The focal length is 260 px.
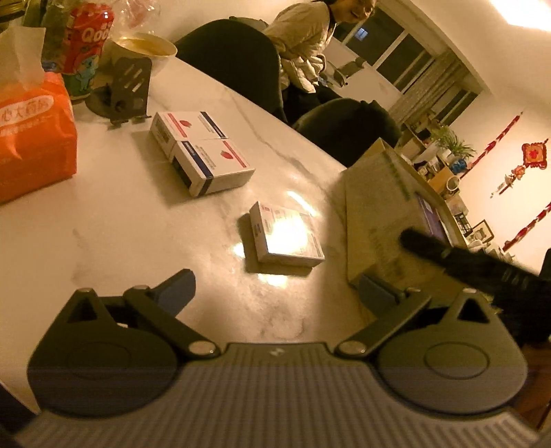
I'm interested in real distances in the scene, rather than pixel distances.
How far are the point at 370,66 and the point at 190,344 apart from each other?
4.979 metres

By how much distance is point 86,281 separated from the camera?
14.8 cm

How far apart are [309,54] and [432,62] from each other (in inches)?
176.93

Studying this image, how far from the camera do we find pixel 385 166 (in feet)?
1.263

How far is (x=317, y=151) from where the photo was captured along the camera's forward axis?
0.531m

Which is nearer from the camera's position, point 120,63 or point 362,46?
point 120,63

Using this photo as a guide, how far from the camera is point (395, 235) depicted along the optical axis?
0.913ft

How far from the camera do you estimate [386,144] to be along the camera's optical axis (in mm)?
472

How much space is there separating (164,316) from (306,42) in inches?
44.72

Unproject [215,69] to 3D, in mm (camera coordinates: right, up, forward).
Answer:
(-231, 553, 837)

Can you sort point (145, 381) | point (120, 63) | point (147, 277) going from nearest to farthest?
point (145, 381)
point (147, 277)
point (120, 63)

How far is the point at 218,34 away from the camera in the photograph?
75.5cm

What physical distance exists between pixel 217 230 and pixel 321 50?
43.24 inches

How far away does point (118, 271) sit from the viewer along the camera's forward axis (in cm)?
17.0

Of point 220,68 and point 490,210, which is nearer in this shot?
point 220,68

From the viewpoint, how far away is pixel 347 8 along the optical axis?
2.761 ft

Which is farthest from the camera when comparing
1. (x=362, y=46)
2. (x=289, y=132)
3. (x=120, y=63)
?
(x=362, y=46)

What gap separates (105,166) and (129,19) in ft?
0.912

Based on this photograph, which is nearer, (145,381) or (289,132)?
(145,381)

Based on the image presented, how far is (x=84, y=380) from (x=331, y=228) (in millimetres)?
363

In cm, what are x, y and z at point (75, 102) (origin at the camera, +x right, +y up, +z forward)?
(-25.2, 14.2, 22.6)

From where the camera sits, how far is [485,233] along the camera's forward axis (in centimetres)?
214.2

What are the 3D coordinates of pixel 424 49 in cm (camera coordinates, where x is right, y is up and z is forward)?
(278.4, 313.0, 349.4)
